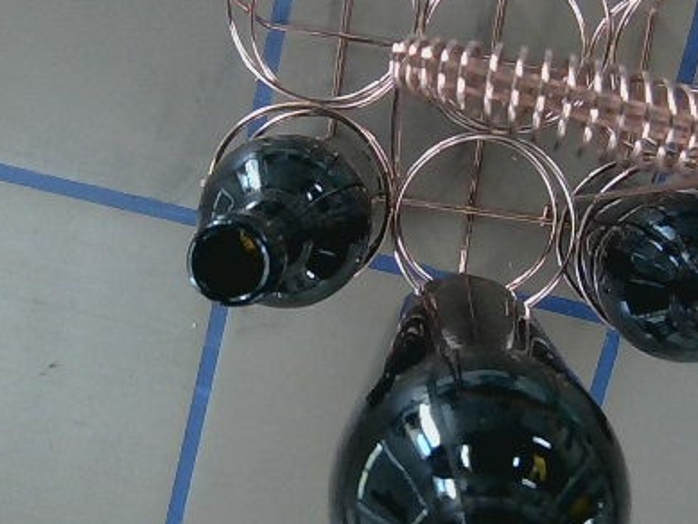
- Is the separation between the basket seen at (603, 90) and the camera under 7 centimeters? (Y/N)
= N.
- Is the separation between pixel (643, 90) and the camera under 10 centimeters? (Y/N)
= N.
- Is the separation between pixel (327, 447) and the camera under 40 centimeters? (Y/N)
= N.
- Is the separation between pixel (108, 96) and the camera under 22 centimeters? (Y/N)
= N.
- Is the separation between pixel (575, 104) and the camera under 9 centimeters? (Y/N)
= N.
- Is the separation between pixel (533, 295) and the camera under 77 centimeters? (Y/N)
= Y.
